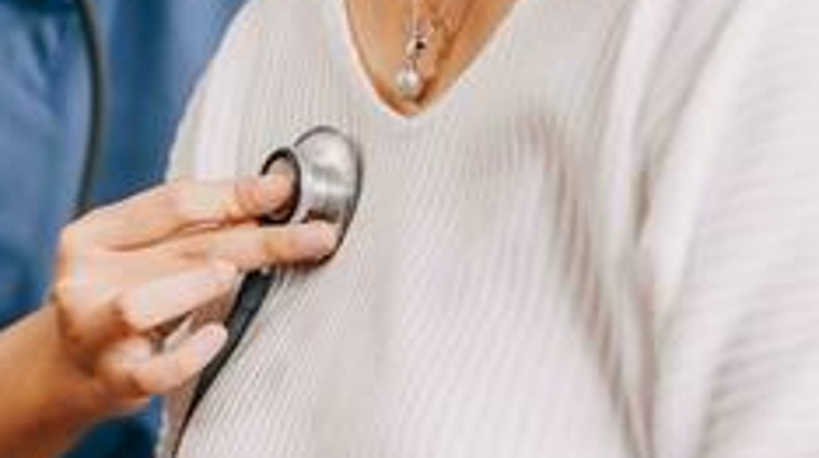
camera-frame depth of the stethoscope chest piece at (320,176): 1.73 metres
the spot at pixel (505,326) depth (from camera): 1.60 metres
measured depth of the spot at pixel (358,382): 1.67 metres
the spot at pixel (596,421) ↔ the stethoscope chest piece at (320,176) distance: 0.23 metres
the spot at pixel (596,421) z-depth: 1.55 metres
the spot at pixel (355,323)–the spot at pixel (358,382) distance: 0.04 metres
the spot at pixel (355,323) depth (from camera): 1.69 metres
